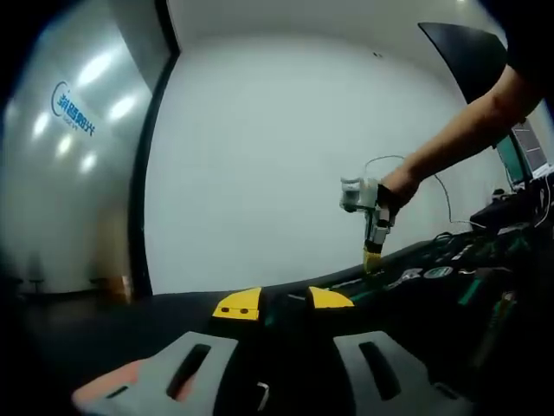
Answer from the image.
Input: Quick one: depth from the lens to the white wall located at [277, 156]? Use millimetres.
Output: 714
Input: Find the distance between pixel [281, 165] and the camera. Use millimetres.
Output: 707
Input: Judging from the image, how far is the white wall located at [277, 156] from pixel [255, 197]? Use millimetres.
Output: 189
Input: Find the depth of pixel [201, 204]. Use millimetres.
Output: 641
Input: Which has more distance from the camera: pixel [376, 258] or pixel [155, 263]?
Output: pixel [155, 263]
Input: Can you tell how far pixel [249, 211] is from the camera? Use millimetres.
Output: 656
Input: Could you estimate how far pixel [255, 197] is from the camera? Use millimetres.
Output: 669
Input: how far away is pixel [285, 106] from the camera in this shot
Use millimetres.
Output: 778
